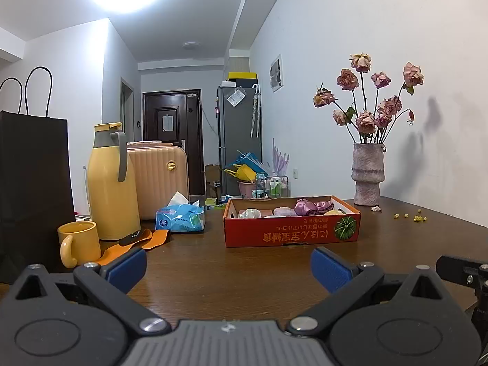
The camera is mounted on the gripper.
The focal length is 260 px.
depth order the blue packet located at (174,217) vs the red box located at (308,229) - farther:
blue packet
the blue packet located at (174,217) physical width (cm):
7.6
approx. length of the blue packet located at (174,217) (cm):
13.3
